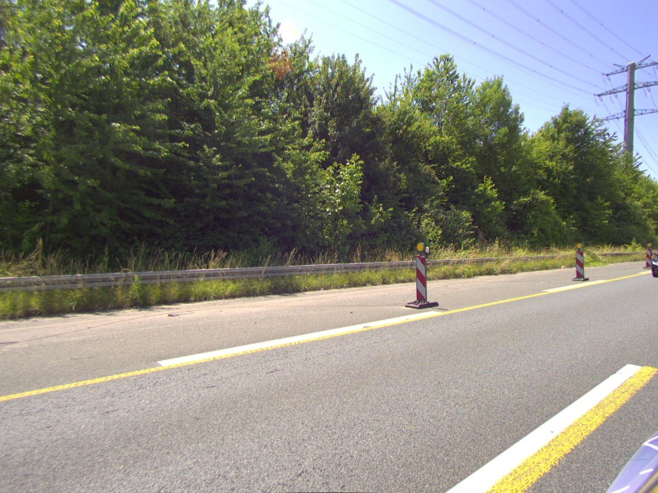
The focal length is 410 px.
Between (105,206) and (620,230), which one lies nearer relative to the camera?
(105,206)

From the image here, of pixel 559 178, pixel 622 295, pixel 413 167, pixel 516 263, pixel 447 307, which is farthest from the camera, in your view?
pixel 559 178

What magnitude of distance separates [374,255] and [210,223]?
7.39 metres

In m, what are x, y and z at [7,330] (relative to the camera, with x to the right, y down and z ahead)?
(-5.64, 1.41, 7.17)

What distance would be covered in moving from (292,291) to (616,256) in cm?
3184

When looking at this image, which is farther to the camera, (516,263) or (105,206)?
(516,263)

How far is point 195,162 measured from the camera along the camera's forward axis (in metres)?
14.5

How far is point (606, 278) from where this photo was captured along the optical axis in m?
16.7

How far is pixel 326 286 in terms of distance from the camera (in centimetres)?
1348

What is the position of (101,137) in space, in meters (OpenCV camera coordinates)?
(-6.75, -3.12, 12.08)

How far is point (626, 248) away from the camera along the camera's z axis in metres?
35.6

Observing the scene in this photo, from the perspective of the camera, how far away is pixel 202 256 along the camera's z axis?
14.7m

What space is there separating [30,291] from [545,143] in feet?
148

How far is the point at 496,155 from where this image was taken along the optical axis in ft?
108

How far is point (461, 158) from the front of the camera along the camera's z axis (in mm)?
29190

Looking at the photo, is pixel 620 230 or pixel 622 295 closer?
pixel 622 295

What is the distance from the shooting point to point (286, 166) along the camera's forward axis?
53.4 ft

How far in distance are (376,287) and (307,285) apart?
233 centimetres

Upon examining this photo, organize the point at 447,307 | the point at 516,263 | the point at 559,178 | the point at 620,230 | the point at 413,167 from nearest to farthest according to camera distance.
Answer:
the point at 447,307, the point at 516,263, the point at 413,167, the point at 559,178, the point at 620,230

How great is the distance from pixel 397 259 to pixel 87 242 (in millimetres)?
11225

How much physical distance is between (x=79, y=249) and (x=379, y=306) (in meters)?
10.1

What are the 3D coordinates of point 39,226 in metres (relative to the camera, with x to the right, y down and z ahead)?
(-8.34, -0.56, 11.75)

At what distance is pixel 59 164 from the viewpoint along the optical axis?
38.1ft
